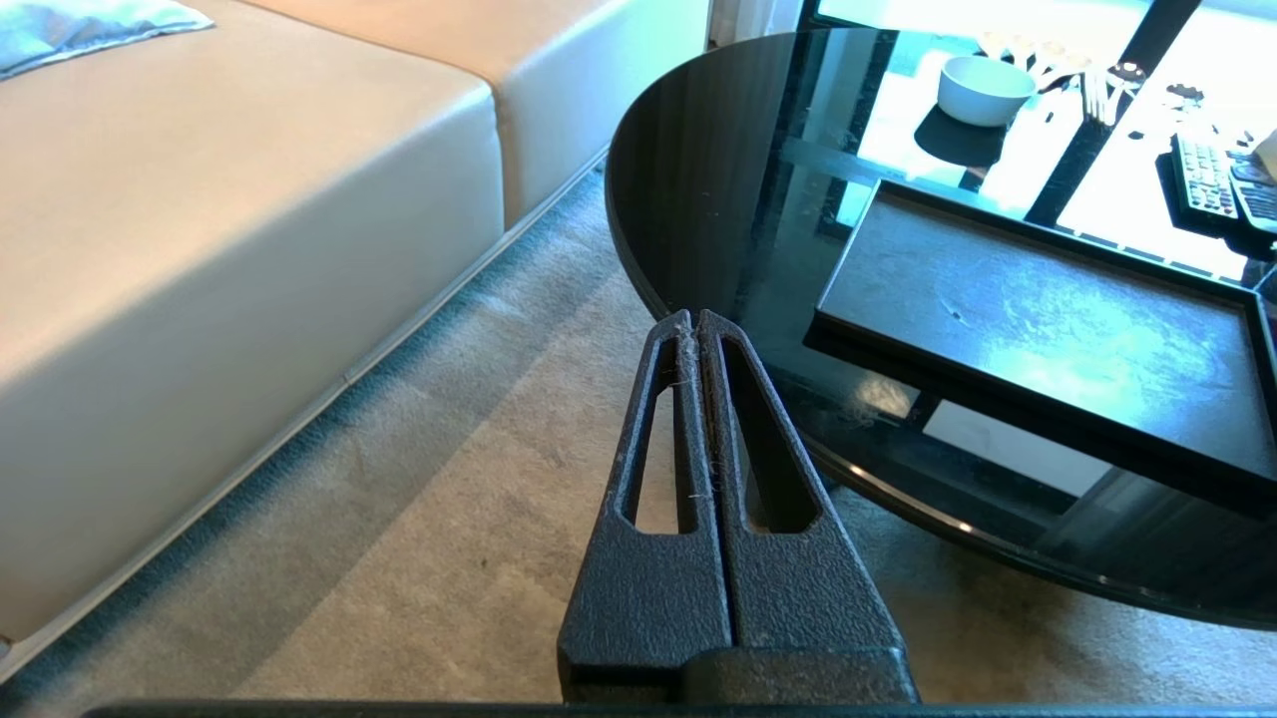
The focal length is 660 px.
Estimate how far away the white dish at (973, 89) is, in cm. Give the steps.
True size ≈ 10.4 cm
Opposite edges: (940, 82), (1024, 101)
Size in the image = √((1024 - 940)² + (101 - 82)²) = 86 px
Distance from the camera = focal length · true size / size in the image = 660 · 10.4 / 86 = 79.8 cm
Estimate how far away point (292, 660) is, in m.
0.766
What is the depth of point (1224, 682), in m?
0.814
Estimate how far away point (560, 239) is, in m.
1.368
